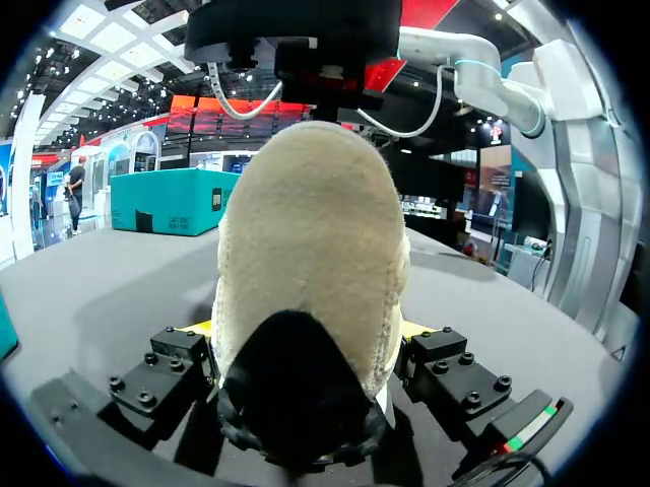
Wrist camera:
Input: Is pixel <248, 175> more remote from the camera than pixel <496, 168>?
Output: Nope.
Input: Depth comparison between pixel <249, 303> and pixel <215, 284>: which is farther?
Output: Pixel <215, 284>.
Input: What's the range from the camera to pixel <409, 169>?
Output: 251 centimetres.
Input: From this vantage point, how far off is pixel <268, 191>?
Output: 6 centimetres.
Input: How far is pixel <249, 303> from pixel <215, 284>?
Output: 18 centimetres.
